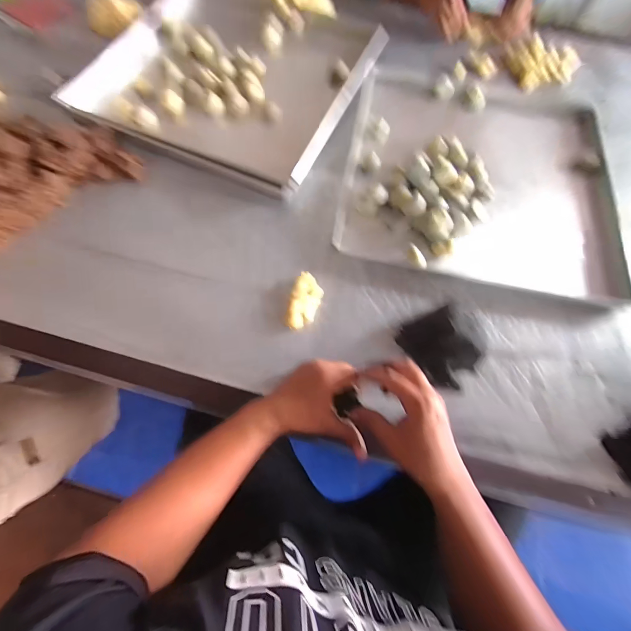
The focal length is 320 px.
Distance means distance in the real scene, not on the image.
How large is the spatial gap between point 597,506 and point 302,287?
506 mm

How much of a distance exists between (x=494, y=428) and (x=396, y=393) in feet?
0.712

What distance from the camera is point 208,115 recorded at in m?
0.641

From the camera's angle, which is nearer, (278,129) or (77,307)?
(77,307)

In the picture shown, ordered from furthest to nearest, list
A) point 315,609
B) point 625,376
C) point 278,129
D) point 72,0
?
1. point 72,0
2. point 278,129
3. point 625,376
4. point 315,609

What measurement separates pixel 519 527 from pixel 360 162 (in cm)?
132.7

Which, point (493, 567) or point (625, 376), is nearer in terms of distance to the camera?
point (493, 567)

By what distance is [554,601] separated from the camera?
1.144 meters

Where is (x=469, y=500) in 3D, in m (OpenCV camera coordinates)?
(0.163, 0.197, 0.360)

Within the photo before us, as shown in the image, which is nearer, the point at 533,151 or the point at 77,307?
the point at 77,307

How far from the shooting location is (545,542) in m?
1.148

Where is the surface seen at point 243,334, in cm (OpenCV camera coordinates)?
(-11.7, 2.9, 51.9)

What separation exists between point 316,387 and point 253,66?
672mm

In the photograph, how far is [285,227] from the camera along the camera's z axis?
0.591 meters

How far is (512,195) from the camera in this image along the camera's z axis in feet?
2.467

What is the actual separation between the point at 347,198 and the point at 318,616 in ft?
1.824

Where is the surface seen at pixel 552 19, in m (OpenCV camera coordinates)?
(0.994, -1.247, 1.353)

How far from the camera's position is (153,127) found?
631 millimetres

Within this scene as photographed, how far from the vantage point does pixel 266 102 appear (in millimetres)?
651

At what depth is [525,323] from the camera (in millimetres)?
560

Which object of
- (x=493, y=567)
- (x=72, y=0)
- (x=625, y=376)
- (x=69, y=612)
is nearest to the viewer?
(x=69, y=612)

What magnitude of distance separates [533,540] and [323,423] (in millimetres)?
1229

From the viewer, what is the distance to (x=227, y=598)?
0.790ft
